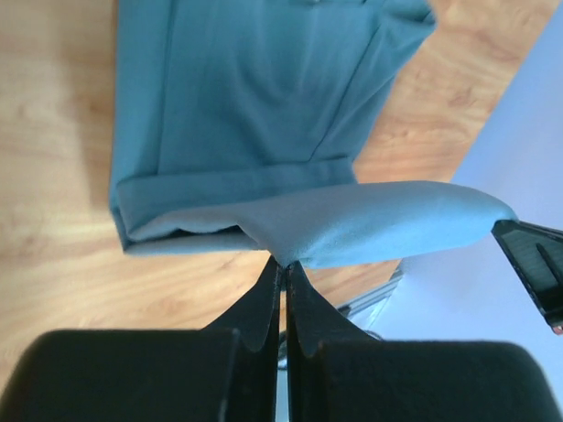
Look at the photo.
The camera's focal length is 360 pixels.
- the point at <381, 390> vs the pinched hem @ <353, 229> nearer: The point at <381, 390>
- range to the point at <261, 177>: 33.0 centimetres
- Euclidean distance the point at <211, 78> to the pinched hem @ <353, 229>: 16.0 centimetres
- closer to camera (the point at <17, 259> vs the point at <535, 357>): The point at <17, 259>
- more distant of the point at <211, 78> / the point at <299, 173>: The point at <299, 173>
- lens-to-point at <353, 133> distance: 39.3 centimetres
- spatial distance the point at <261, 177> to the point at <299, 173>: 4.9 centimetres
